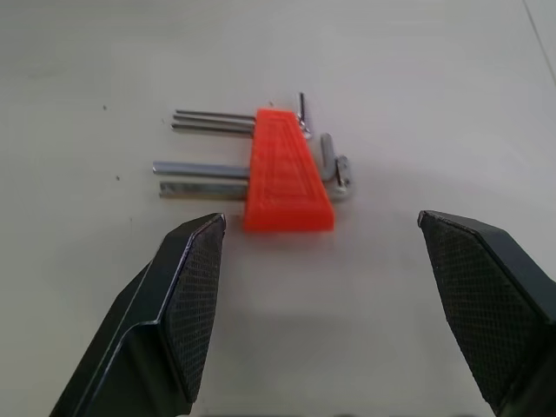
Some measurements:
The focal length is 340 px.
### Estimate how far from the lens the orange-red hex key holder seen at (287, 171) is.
11.6 cm

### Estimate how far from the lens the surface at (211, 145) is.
13.0 cm

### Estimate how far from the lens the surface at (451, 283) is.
8.4 cm

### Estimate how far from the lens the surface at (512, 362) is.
6.2 cm

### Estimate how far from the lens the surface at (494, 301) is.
6.7 cm

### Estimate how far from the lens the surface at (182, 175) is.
12.2 cm

